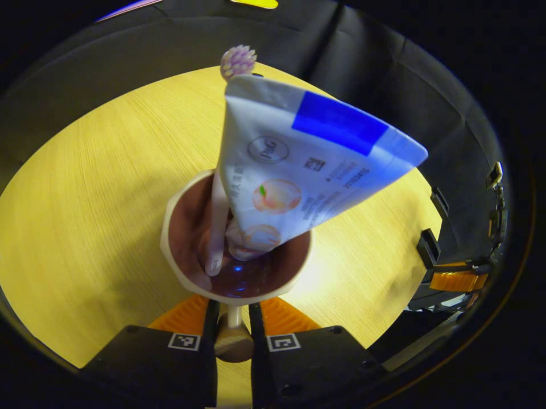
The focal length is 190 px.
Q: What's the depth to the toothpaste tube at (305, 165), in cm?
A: About 5.1 cm from the camera.
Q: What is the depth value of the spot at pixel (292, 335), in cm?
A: Depth: 6.8 cm.
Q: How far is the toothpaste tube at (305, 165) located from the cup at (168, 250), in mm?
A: Roughly 66 mm in a straight line.
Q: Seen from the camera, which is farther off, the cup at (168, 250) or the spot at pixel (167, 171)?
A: The spot at pixel (167, 171) is deeper.
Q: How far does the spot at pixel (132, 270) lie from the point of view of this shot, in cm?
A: Estimated at 13.6 cm.
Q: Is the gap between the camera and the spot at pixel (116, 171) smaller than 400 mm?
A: Yes
